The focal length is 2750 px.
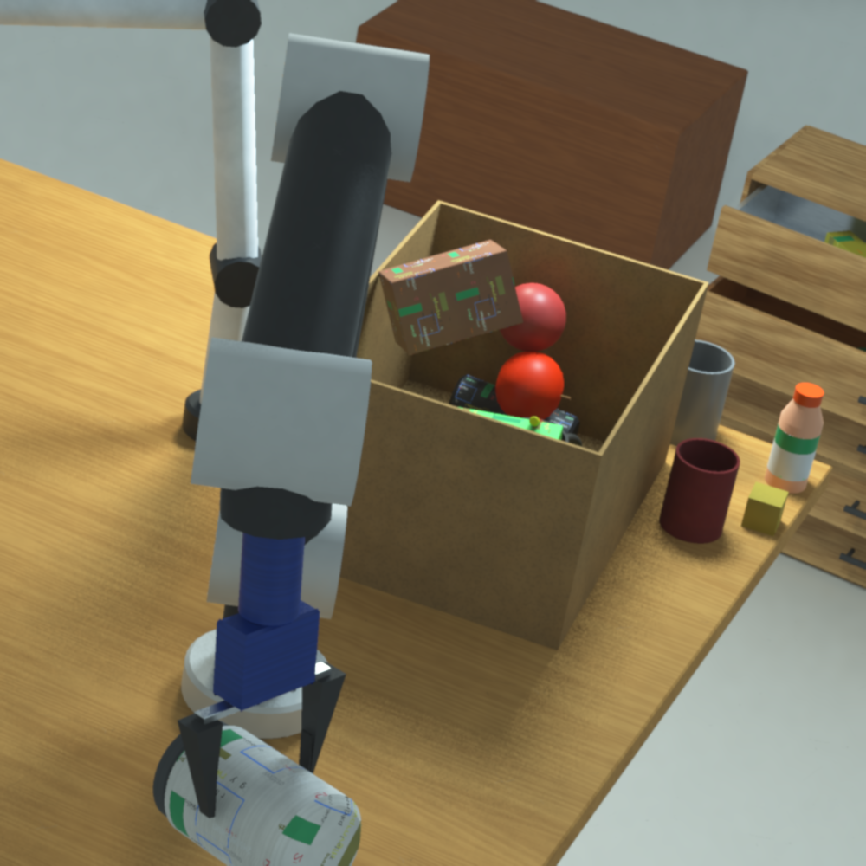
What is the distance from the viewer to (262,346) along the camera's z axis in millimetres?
1851

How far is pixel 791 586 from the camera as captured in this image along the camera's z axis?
171.42 inches

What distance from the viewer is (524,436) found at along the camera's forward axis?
8.286ft

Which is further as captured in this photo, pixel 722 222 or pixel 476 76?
pixel 476 76

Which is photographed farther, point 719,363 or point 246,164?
point 719,363

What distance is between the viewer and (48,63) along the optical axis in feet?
18.31

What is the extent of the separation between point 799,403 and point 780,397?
4.351 ft

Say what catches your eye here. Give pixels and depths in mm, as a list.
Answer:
- cube (764, 508): 2848 mm
- jar (259, 807): 1942 mm

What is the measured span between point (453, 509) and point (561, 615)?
0.471 ft

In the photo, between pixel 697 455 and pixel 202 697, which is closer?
pixel 202 697

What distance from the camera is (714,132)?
204.13 inches

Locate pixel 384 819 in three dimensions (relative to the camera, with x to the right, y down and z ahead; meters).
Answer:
(-0.042, 0.332, 2.361)

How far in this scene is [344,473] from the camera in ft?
6.00

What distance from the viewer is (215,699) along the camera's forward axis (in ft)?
7.92

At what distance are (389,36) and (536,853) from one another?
9.769ft

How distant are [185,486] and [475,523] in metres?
0.34

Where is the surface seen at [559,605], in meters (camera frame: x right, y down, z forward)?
(0.120, 0.163, 2.596)

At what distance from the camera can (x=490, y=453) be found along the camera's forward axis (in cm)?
254.6
